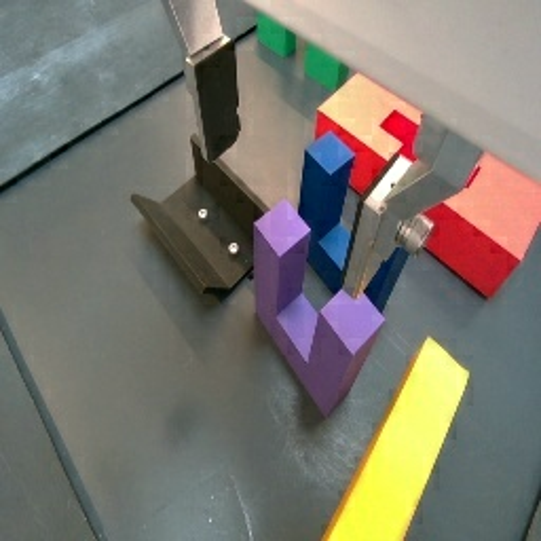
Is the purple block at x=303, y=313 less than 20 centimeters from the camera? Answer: no
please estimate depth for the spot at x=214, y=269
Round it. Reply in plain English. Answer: About 34 centimeters from the camera.
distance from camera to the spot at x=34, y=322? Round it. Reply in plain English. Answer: 32 centimeters from the camera.
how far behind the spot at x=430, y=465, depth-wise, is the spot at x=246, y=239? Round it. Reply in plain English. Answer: Roughly 12 centimeters farther from the camera.
